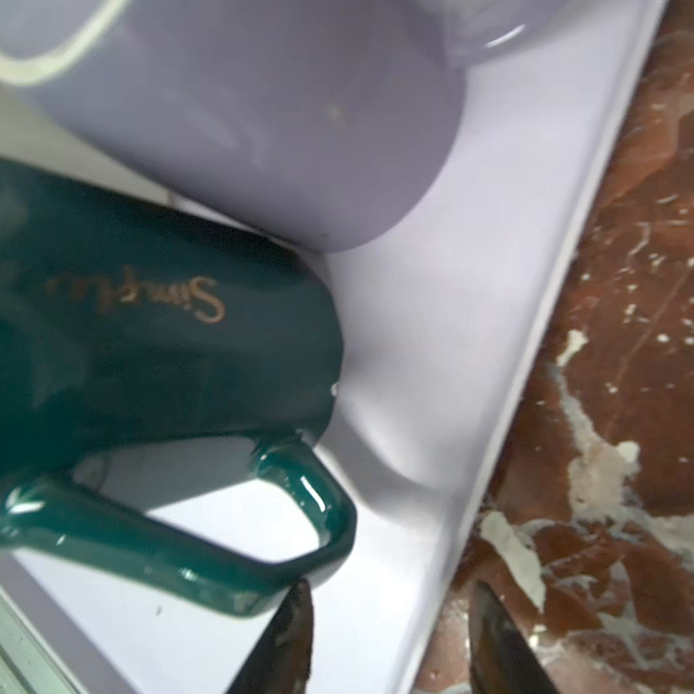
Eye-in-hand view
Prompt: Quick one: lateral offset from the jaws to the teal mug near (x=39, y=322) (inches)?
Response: Looks like 2.3in to the left.

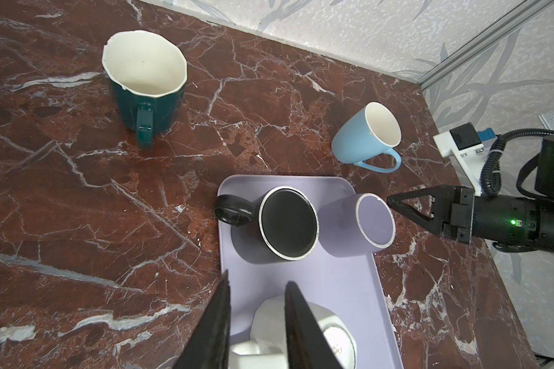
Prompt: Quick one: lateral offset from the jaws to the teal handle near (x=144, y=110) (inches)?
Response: Looks like 4.7in to the left.

